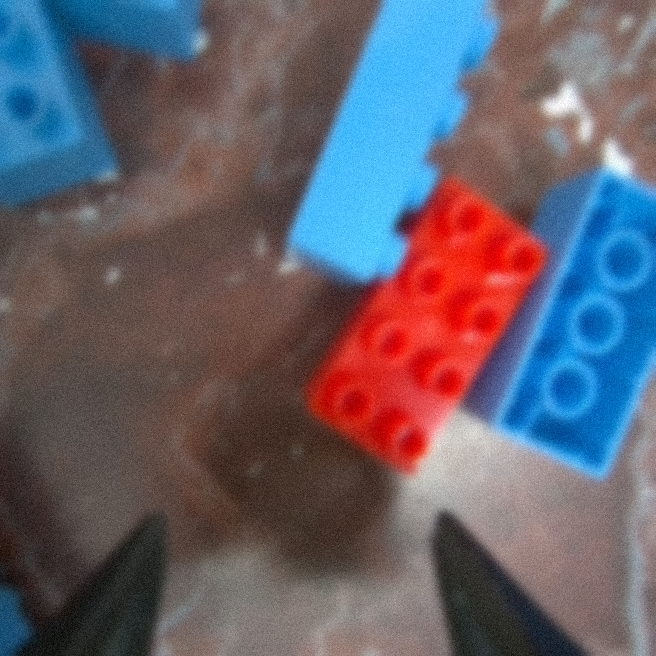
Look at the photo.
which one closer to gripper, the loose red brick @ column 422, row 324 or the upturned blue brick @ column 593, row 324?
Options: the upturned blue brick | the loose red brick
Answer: the loose red brick
